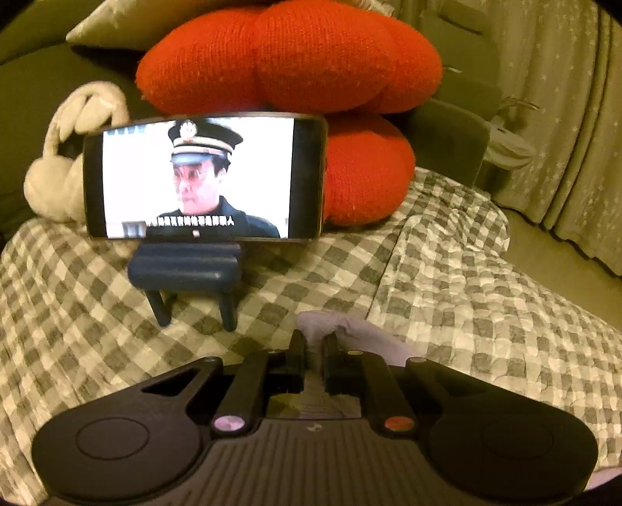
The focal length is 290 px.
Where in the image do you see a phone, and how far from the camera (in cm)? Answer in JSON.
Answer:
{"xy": [204, 177], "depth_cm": 15.8}

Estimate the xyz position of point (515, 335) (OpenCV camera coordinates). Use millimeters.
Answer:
(160, 53, 185)

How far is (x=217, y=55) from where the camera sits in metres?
0.169

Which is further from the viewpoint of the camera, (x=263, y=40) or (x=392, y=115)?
(x=392, y=115)

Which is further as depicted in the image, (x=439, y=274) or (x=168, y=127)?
(x=439, y=274)

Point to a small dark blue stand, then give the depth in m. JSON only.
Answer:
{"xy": [186, 273], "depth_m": 0.158}

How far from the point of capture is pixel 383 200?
0.275m

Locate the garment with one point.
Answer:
(350, 331)

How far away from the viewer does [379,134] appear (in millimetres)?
289

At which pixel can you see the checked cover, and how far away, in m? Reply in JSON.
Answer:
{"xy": [466, 280], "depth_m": 0.256}

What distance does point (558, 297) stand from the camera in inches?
10.33

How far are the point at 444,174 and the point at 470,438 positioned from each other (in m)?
0.460

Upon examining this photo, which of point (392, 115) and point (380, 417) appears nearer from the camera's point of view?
point (380, 417)

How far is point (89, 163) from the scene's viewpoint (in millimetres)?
142

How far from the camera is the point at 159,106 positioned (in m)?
0.216

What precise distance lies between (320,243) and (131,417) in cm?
22.0

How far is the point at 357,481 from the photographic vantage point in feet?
0.136

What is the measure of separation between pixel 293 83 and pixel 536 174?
5.699ft

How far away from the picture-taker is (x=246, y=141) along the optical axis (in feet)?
0.504

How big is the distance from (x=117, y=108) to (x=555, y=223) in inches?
78.89

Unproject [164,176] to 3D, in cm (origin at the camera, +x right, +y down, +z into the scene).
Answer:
(-9.1, -5.6, 15.5)
